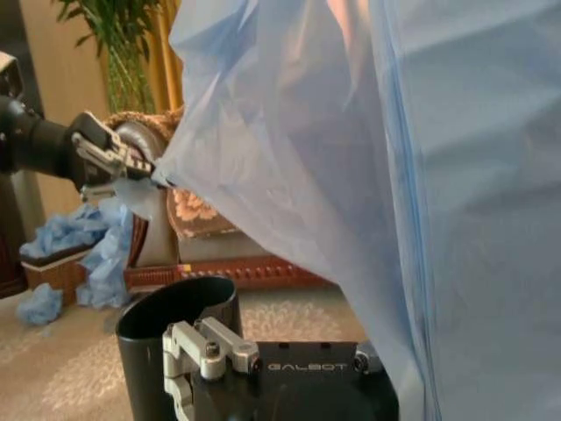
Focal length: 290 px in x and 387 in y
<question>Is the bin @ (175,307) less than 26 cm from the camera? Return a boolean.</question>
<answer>False</answer>
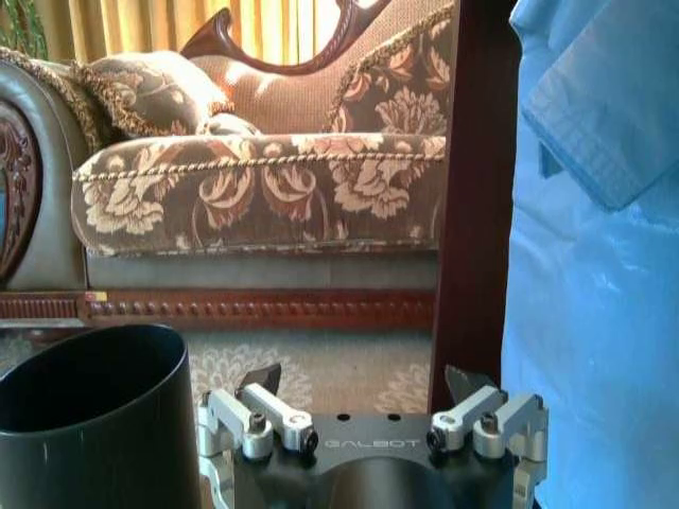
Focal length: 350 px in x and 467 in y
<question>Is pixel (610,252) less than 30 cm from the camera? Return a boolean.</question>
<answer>True</answer>
